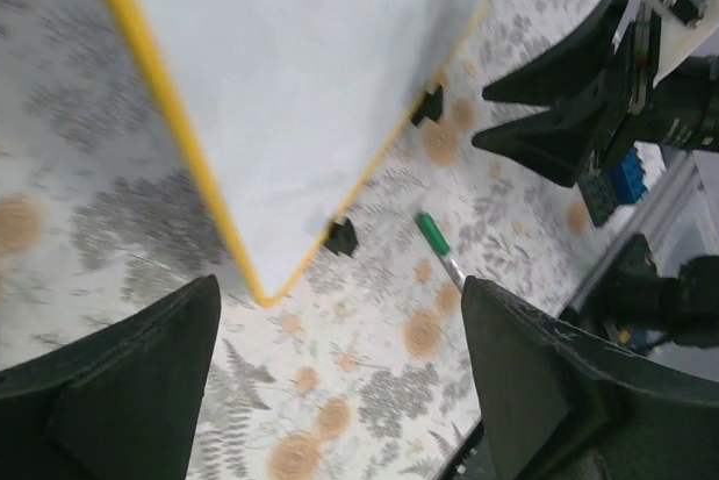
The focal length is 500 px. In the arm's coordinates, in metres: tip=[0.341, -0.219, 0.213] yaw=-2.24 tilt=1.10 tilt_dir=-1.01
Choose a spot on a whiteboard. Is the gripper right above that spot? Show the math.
Whiteboard: at (294, 36)
Going straight down, the gripper lands at: (170, 288)
Gap right in the picture: about 0.005 m
Gap up in the picture: about 0.102 m
Picture right, in the arm's axes = (cos(yaw), sin(yaw)) = (cos(-2.24), sin(-2.24)) = (-0.620, -0.784)
Picture up, in the arm's axes = (-sin(yaw), cos(yaw)) = (0.784, -0.620)
Move = gap right * picture right + gap up * picture up = 0.005 * (-0.620, -0.784) + 0.102 * (0.784, -0.620) = (0.077, -0.067) m
Target = tip + move = (0.341, -0.219) + (0.077, -0.067) = (0.418, -0.286) m
Distance to move = sqrt(0.077^2 + (-0.067)^2) = 0.102 m
Lined up (within 0.02 m)? 0.102 >= 0.02, so no
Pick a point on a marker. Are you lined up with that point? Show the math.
Marker: at (424, 221)
Going straight down, the gripper lands at: (170, 288)
Gap right in the picture: about 0.208 m
Gap up in the picture: about 0.058 m
Picture right, in the arm's axes = (cos(yaw), sin(yaw)) = (cos(-2.24), sin(-2.24)) = (-0.620, -0.784)
Picture up, in the arm's axes = (-sin(yaw), cos(yaw)) = (0.784, -0.620)
Move = gap right * picture right + gap up * picture up = 0.208 * (-0.620, -0.784) + 0.058 * (0.784, -0.620) = (-0.083, -0.199) m
Target = tip + move = (0.341, -0.219) + (-0.083, -0.199) = (0.258, -0.418) m
Distance to move = sqrt((-0.083)^2 + (-0.199)^2) = 0.216 m
Lined up (within 0.02 m)? 0.216 >= 0.02, so no
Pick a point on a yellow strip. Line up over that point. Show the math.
Yellow strip: at (146, 56)
Going straight down, the gripper lands at: (170, 288)
Gap right in the picture: about -0.057 m
Gap up in the picture: about 0.062 m
Picture right, in the arm's axes = (cos(yaw), sin(yaw)) = (cos(-2.24), sin(-2.24)) = (-0.620, -0.784)
Picture up, in the arm's axes = (-sin(yaw), cos(yaw)) = (0.784, -0.620)
Move = gap right * picture right + gap up * picture up = -0.057 * (-0.620, -0.784) + 0.062 * (0.784, -0.620) = (0.084, 0.006) m
Target = tip + move = (0.341, -0.219) + (0.084, 0.006) = (0.425, -0.213) m
Distance to move = sqrt(0.084^2 + 0.006^2) = 0.084 m
Lined up before the move (within 0.02 m)? 0.084 >= 0.02, so no
